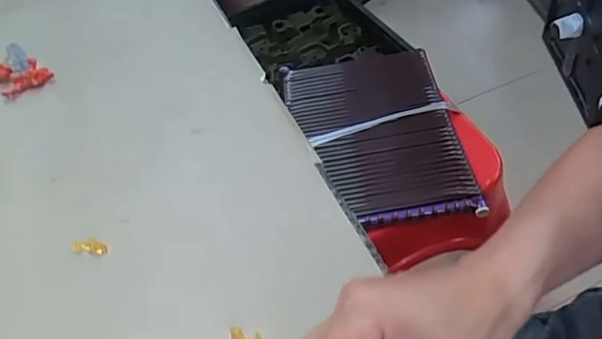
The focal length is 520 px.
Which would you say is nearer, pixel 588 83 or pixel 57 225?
pixel 57 225

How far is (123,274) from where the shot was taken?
389 millimetres

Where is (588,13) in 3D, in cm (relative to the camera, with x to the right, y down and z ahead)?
(69.3, -37.5, 120.2)

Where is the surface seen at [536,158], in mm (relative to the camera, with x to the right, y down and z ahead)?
(634, -29, 1360)

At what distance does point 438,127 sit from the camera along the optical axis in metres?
0.690

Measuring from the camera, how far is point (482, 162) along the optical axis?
0.658m

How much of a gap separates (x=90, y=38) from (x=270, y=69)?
63.9 centimetres

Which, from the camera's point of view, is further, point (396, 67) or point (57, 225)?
point (396, 67)

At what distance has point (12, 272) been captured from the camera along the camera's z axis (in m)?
0.372

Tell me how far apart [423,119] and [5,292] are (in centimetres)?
52.3

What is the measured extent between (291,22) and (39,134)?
2.987 feet

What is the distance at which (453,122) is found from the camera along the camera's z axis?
70.1cm

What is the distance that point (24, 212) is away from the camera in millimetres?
404

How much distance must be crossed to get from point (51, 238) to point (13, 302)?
5.2cm

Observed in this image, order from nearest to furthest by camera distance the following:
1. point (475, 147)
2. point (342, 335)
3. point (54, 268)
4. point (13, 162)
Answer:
point (342, 335) → point (54, 268) → point (13, 162) → point (475, 147)

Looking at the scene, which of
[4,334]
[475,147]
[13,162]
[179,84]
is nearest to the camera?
[4,334]

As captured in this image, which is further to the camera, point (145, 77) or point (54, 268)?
point (145, 77)

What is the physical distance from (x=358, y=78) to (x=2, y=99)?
0.467m

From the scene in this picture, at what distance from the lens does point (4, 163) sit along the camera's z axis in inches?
17.51

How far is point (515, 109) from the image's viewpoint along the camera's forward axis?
54.25 inches

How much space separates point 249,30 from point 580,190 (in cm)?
102.9

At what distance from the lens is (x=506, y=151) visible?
136.9 centimetres

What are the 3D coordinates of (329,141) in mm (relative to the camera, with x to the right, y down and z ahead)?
(39, -38, 698)
